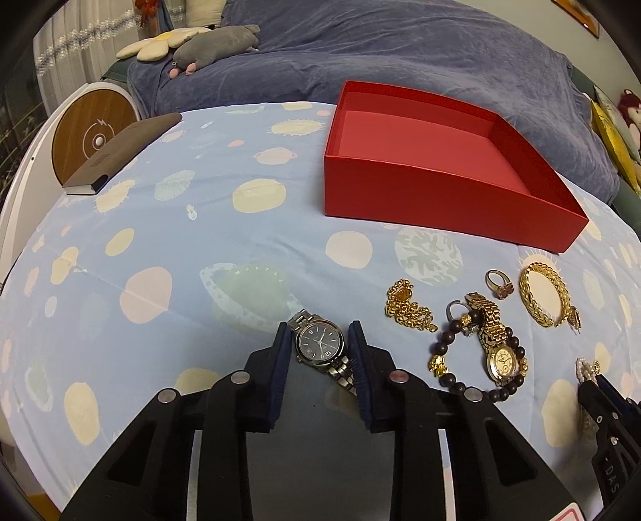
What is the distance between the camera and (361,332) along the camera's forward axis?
4.31 inches

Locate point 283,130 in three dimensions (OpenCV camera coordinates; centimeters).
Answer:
(-4.6, -16.7, 26.4)

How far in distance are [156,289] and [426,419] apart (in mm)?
166

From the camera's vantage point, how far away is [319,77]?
60.7 centimetres

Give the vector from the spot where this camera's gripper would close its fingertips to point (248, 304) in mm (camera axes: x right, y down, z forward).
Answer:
(-41, -15, 5)

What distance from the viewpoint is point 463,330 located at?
0.406 ft

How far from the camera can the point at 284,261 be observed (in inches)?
6.02

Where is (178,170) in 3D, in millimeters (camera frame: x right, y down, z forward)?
(-156, -107, 222)

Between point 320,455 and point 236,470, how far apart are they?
6.6cm

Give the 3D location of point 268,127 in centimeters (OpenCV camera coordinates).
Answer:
(-6.7, -17.9, 27.2)

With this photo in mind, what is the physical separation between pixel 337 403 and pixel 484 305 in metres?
0.099

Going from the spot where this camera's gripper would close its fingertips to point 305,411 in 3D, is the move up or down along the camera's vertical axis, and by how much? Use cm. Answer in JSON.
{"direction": "down", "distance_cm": 3.2}

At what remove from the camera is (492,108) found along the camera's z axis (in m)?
0.526

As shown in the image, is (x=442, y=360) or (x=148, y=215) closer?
(x=442, y=360)

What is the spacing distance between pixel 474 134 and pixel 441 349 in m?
0.349

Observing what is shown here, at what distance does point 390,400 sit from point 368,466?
0.052 meters

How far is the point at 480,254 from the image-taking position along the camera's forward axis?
15.8 cm

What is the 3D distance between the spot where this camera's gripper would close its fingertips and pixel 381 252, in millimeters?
65

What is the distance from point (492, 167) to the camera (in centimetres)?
23.5

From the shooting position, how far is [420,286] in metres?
0.143

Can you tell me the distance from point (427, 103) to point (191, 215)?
0.335m

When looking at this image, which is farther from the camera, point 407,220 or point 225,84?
point 225,84

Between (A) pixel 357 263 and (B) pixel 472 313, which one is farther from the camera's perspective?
(A) pixel 357 263

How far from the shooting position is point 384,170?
0.137 metres

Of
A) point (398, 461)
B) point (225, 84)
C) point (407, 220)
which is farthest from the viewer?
point (225, 84)

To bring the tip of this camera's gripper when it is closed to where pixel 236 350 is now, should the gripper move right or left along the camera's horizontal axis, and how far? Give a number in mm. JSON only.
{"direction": "left", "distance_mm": 45}

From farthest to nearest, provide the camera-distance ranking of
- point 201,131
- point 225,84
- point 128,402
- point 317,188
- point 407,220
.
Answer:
point 225,84 → point 201,131 → point 317,188 → point 407,220 → point 128,402
